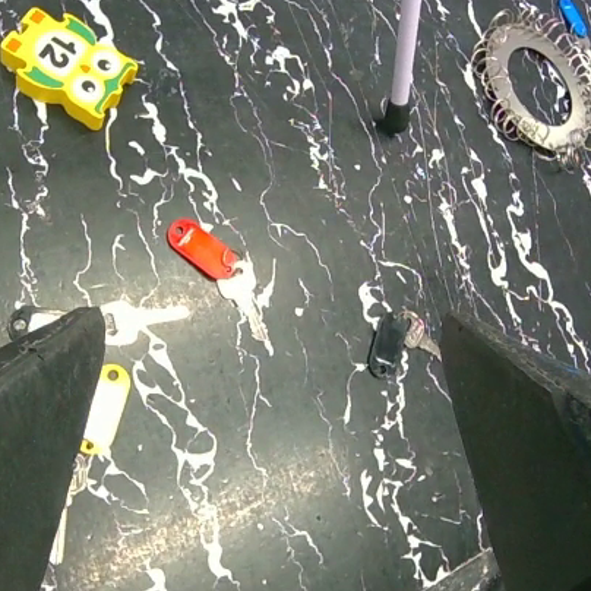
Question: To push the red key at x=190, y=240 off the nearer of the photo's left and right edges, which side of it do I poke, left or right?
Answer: right

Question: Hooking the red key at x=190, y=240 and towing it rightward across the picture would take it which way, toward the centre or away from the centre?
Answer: toward the centre

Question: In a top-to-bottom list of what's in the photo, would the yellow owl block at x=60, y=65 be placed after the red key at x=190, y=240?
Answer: no

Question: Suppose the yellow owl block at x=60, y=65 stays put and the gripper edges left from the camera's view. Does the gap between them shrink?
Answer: yes

